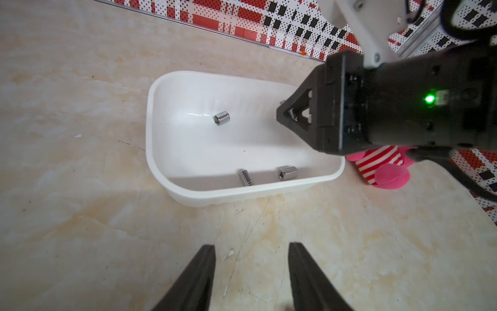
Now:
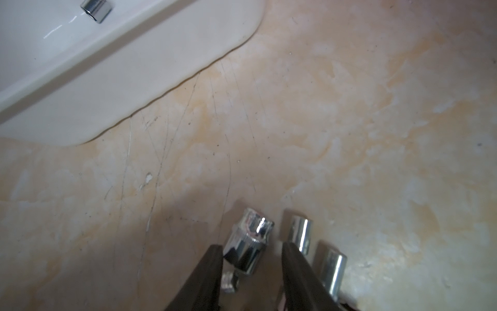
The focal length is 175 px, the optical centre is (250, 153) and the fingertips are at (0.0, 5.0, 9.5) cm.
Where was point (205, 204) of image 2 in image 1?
[266, 287]
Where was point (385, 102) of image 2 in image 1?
[361, 258]
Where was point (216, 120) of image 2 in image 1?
[279, 229]
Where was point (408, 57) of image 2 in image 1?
[371, 237]
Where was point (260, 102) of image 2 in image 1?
[304, 229]
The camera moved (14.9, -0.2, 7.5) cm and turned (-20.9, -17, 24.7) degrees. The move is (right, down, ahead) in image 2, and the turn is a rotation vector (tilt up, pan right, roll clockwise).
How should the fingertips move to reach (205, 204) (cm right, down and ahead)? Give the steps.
Same point in image 1: (266, 287)
Lens distortion: small
Corrected for the turn = (266, 287) rotated by (20.9, 17, -24.7) degrees = (352, 188)
Disparity in x = 352 - 205 = 147 px
Pixels from centre = 352 - 250 = 102 px
Depth = (focal length · move right - pixels from centre · move ahead) / disparity = (175 · 14.9 - 102 · 7.5) / 147 = (2607.5 - 765) / 147 = 1842.5 / 147 = 12.5 cm
Right of the camera ≈ -3.3 cm
Down from the camera ≈ 3.4 cm
From the fingertips = (right, down, depth) - fingertips = (-3.3, 3.4, 12.5) - (0.0, 5.0, 9.5) = (-3.3, -1.6, 3.0) cm
If I closed now, would that point be between the fingertips? no
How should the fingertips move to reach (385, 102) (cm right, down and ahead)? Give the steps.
Same point in image 1: (361, 258)
Lens distortion: small
Corrected for the turn = (361, 258) rotated by (20.9, 17, -24.7) degrees = (464, 129)
Disparity in x = 464 - 385 = 79 px
Pixels from centre = 464 - 250 = 214 px
Depth = (focal length · move right - pixels from centre · move ahead) / disparity = (175 · 14.9 - 214 · 7.5) / 79 = (2607.5 - 1605) / 79 = 1002.5 / 79 = 12.7 cm
Right of the camera ≈ 9.8 cm
Down from the camera ≈ -3.5 cm
From the fingertips = (right, down, depth) - fingertips = (9.8, -3.5, 12.7) - (0.0, 5.0, 9.5) = (9.8, -8.5, 3.2) cm
If I closed now, would that point be between the fingertips? no
